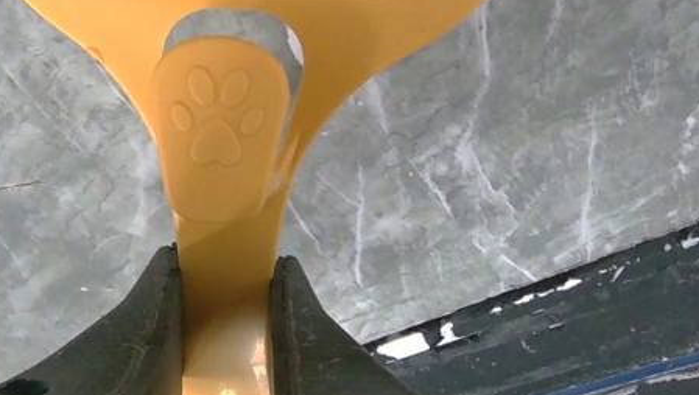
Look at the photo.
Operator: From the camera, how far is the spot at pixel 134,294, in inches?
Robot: about 4.4 inches
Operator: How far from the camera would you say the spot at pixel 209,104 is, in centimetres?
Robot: about 10.4 centimetres
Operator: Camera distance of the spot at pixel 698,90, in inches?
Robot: about 7.1 inches
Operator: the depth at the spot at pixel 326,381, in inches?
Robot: about 3.2 inches
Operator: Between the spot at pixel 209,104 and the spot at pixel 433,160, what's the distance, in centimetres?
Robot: about 10.2 centimetres
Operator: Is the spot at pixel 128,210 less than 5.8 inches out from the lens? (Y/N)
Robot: N
